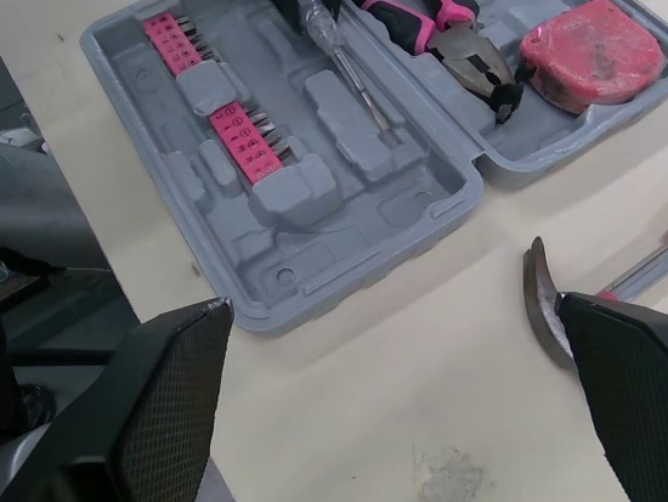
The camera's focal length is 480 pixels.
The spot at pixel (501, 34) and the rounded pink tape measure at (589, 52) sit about 4 centimeters from each other.
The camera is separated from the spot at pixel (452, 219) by 20 centimeters.
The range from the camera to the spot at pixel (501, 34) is 25 centimeters.
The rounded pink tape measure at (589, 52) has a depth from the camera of 22 centimeters.
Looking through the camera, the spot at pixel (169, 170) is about 22 centimeters away.
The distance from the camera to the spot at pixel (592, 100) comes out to 22 centimeters.
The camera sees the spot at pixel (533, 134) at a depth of 23 centimeters.
